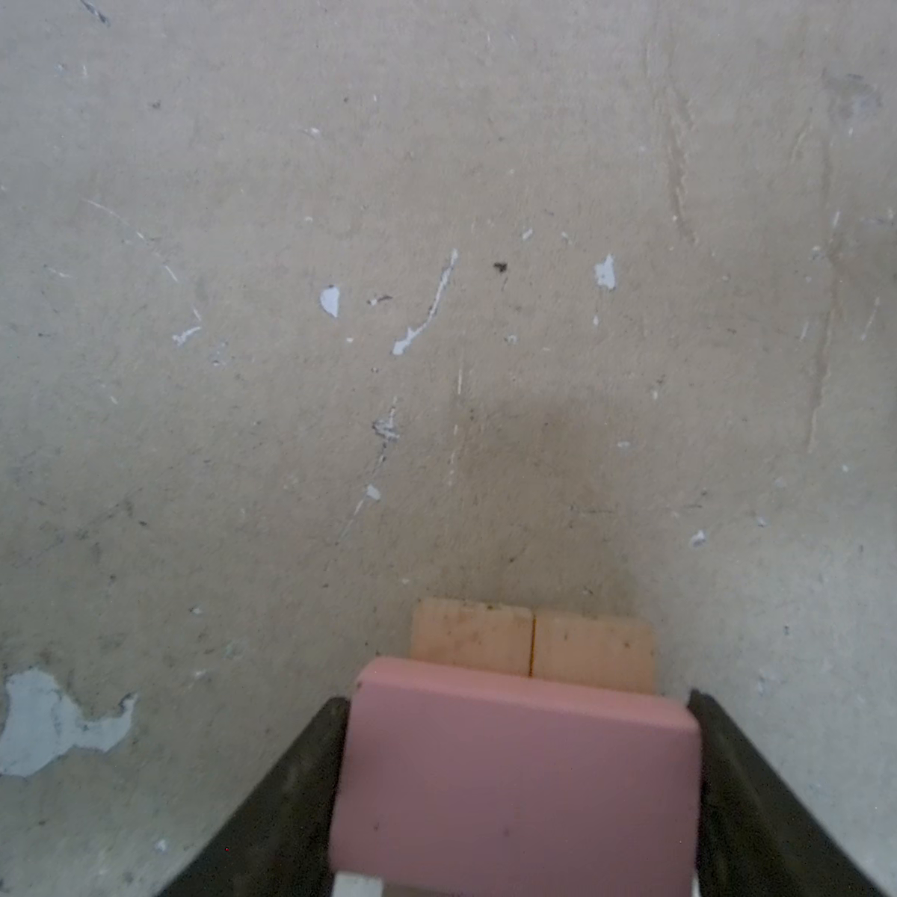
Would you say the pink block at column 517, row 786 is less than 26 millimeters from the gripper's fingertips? yes
